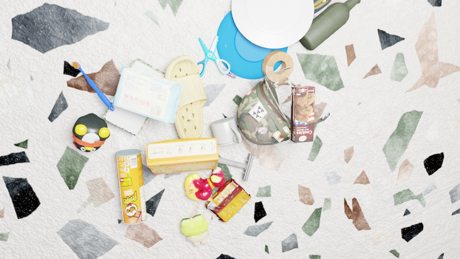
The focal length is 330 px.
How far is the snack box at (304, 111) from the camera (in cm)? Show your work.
Opposite edges: (303, 86), (302, 142)
Actual size ≈ 14.3 cm
Apparent size = √((303 − 302)² + (142 − 86)²) = 56 px
Depth = focal length × actual size ÷ apparent size = 330 × 14.3 ÷ 56 = 84.3 cm
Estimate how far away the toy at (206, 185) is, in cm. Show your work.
Opposite edges: (185, 190), (225, 179)
Actual size ≈ 13.3 cm
Apparent size = √((225 − 185)² + (190 − 179)²) = 41 px
Depth = focal length × actual size ÷ apparent size = 330 × 13.3 ÷ 41 = 107.0 cm
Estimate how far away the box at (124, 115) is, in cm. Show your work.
Opposite edges: (153, 66), (119, 128)
Actual size ≈ 20.4 cm
Apparent size = √((153 − 119)² + (128 − 66)²) = 71 px
Depth = focal length × actual size ÷ apparent size = 330 × 20.4 ÷ 71 = 94.8 cm
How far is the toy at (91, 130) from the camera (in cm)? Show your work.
Opposite edges: (91, 113), (91, 151)
Actual size ≈ 11.0 cm
Apparent size = 151 − 113 = 38 px
Depth = focal length × actual size ÷ apparent size = 330 × 11.0 ÷ 38 = 95.5 cm
